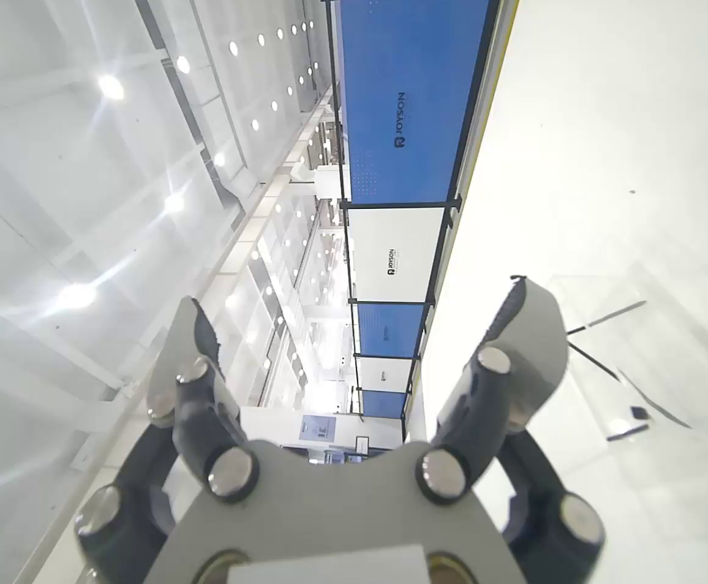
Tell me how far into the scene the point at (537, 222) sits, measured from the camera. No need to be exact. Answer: About 27 cm
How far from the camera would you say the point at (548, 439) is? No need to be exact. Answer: About 25 cm
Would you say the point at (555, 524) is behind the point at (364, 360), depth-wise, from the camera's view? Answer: No
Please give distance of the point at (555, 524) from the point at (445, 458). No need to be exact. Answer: About 3 cm
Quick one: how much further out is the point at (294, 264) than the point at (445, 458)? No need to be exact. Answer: About 564 cm
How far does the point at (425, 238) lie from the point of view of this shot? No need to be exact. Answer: About 281 cm
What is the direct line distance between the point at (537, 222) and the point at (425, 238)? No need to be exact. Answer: About 265 cm
